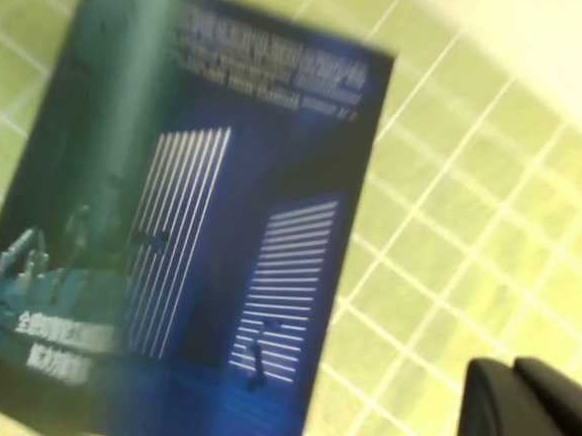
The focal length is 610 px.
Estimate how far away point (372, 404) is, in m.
0.384
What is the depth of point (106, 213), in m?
0.375
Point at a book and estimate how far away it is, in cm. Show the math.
Pixel: (208, 247)
Opposite edges: (14, 176), (336, 288)
Apparent size = √((336 − 14)² + (288 − 176)²) = 341 px
True size ≈ 21.1 cm
Depth = focal length × true size / apparent size = 610 × 21.1 / 341 = 37.7 cm
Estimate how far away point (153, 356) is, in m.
0.361
